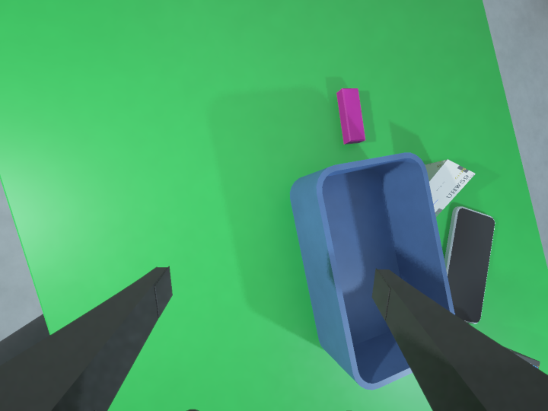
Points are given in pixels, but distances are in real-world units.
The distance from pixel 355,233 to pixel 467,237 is 17 cm.
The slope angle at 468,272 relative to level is 0 degrees.
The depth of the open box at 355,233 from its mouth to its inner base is 7 cm.
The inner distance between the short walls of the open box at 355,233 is 20 cm.
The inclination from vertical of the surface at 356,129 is 90 degrees.
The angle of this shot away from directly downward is 17 degrees.
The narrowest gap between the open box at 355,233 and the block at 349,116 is 3 cm.
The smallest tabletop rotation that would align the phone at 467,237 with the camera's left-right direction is 76 degrees.
